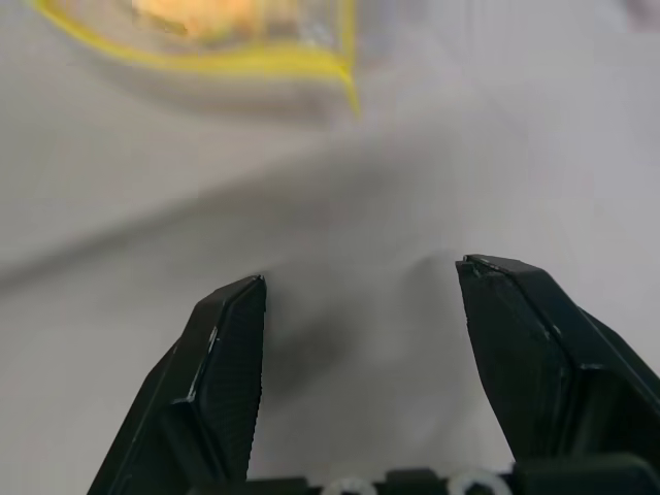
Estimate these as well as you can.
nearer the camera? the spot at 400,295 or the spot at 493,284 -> spot at 493,284
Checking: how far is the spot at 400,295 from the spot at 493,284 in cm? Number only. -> 4.4
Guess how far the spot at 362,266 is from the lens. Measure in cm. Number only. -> 12.1
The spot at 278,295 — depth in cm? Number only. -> 11.2
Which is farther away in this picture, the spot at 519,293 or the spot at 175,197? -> spot at 175,197
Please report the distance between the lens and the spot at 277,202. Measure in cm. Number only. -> 12.2
